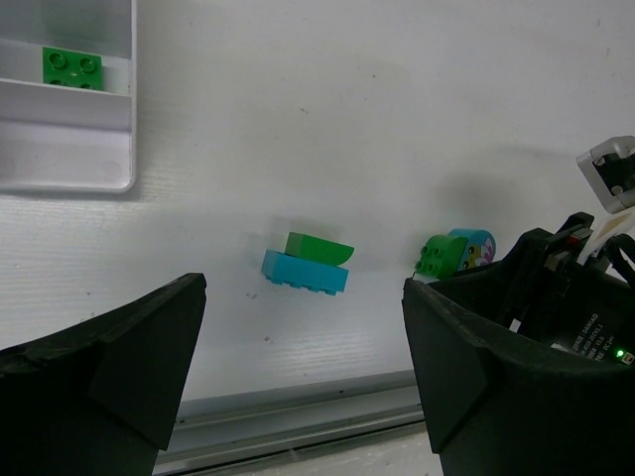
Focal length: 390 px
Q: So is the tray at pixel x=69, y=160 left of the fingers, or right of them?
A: Looks like left.
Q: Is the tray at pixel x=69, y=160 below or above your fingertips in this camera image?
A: In the camera image, the tray at pixel x=69, y=160 is above the fingertips.
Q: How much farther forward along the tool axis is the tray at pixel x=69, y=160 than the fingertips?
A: Something like 12.6 centimeters.
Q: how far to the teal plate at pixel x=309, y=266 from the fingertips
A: The gap is 15.7 centimeters.
